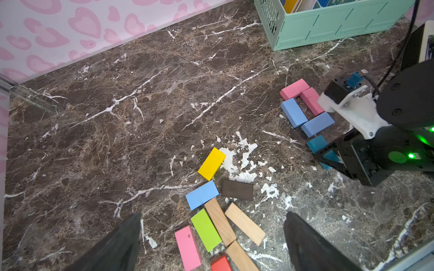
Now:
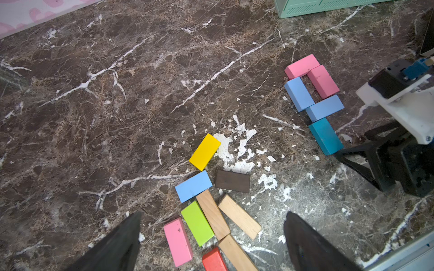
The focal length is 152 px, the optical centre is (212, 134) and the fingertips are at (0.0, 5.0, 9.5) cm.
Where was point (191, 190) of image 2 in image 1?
[199, 199]
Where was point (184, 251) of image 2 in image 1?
[194, 257]
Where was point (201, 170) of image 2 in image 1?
[209, 180]
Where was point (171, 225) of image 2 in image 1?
[182, 231]
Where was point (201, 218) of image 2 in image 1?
[209, 225]
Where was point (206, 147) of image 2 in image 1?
[213, 159]
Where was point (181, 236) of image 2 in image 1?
[191, 242]
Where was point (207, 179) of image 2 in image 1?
[214, 188]
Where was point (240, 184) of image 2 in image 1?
[245, 192]
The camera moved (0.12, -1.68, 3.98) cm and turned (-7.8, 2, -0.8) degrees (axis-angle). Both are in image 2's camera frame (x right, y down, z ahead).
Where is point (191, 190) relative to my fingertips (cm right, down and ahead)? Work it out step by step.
In image 1: (199, 199)
Lens distortion: small, but non-square pixels can throw off triangulation
Depth by eye ≈ 26.3 cm
Right of the camera ≈ -3.7 cm
Down from the camera ≈ 9.1 cm
Offset = (right, down, depth) - fingertips = (-3.7, 9.1, 26.3) - (0.0, 5.0, 9.5) = (-3.7, 4.1, 16.8) cm
Between the fingers? no
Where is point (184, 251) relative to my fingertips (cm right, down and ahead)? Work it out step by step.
In image 1: (194, 257)
Lens distortion: small
With the camera's turn undone = (194, 257) rotated by (7.8, -2, 0.8) degrees = (189, 226)
Parallax in y = 226 - 251 = -25 px
Pixels from centre = 226 - 134 = 92 px
Depth = (focal length * move down - pixels from centre * move ahead) / parallax = (152 * (-1.68) - 92 * 3.98) / (-25) = (-255.36 - 366.16) / (-25) = -621.52 / (-25) = 24.9 cm
Right of the camera ≈ -4.5 cm
Down from the camera ≈ 17.9 cm
Offset = (right, down, depth) - fingertips = (-4.5, 17.9, 24.9) - (0.0, 5.0, 9.5) = (-4.5, 12.9, 15.4) cm
Between the fingers? no
